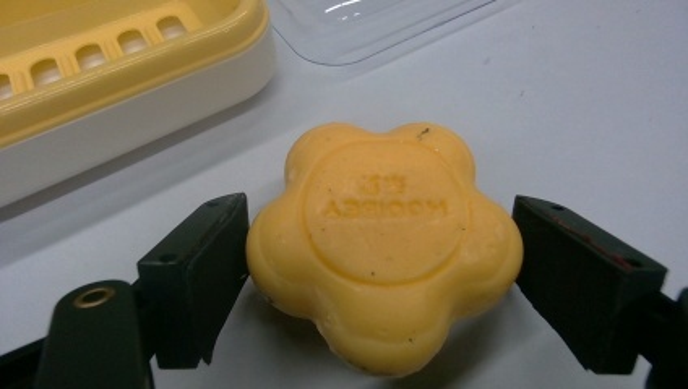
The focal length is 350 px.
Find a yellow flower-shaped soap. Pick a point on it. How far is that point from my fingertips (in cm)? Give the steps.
Where the fingertips would meet: pixel (374, 218), depth ≈ 11.4 cm
Yellow flower-shaped soap: pixel (385, 247), depth ≈ 7.3 cm
Forward = object depth - fingertip depth = 7.3 - 11.4 = -4.1 cm
Right of the fingertips ≈ -0.1 cm
Down from the fingertips ≈ 0.3 cm
Total distance = sqrt(forward^2 + right^2 + down^2) = sqrt((-4.1)^2 + (-0.1)^2 + 0.3^2) = 4.1 cm
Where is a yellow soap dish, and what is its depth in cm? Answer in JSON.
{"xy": [122, 72], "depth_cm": 10.2}
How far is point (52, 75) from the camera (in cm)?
14.5
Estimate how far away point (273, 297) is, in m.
0.079
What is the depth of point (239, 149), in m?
0.131
